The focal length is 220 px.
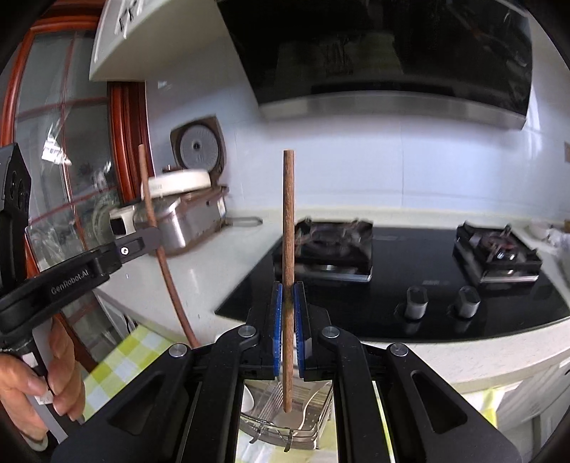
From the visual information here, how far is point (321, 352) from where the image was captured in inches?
2.80

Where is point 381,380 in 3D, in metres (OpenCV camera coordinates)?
(0.035, 0.053, 0.062)

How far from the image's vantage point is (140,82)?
774 mm

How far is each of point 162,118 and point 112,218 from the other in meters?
0.547

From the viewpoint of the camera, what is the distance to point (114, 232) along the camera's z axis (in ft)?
2.370

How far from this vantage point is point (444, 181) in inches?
23.10

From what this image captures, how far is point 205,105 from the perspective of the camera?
76.1 cm

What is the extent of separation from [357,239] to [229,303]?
11.69 inches

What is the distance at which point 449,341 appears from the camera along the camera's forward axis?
0.766 ft

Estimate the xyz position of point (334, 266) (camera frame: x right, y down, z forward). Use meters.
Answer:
(0.098, 0.063, 0.437)

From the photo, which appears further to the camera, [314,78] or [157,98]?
[157,98]

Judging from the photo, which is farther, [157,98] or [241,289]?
[157,98]

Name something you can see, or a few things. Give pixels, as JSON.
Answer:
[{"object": "metal wire rack", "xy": [315, 433]}]

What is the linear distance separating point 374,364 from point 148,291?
558 mm

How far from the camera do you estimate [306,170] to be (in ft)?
2.455

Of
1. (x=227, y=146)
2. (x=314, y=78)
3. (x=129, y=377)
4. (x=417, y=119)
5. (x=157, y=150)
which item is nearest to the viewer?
(x=129, y=377)

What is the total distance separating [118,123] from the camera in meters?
0.795

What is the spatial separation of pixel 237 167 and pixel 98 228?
1.001 meters
